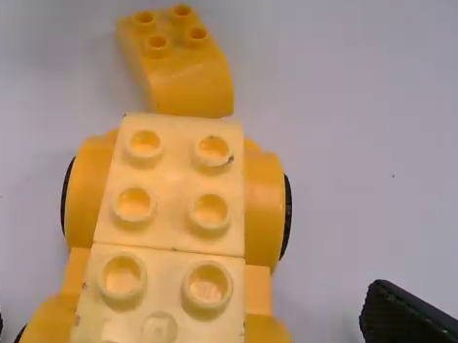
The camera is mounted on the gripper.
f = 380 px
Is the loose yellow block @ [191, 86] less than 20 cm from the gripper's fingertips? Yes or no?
Yes
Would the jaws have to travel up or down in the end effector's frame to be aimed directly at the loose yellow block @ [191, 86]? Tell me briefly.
It's up in the gripper's frame.
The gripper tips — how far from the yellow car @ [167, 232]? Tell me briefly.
About 2.6 cm straight-line.
